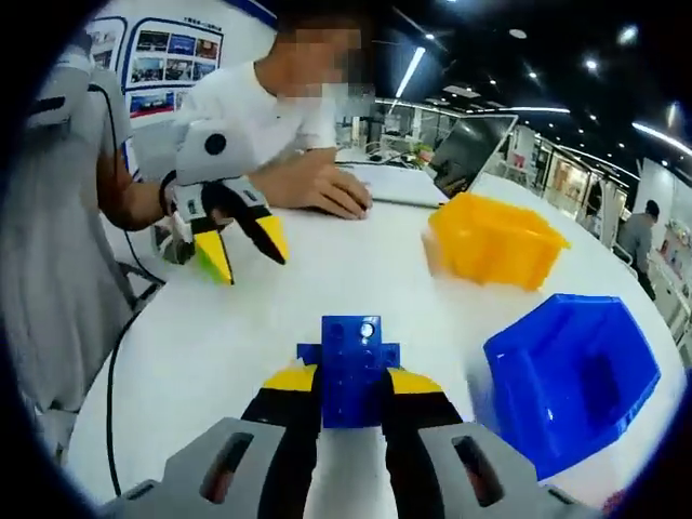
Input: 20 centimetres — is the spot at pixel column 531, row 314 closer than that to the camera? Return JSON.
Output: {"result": true}
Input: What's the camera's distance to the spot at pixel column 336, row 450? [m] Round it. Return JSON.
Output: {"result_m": 0.10}
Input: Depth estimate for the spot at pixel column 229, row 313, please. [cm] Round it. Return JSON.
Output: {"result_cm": 18}
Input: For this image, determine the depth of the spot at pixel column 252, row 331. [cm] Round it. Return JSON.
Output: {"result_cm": 17}
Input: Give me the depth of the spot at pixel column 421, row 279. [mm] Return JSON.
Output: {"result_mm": 246}
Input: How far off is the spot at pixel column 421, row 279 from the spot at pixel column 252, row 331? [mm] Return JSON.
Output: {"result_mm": 180}
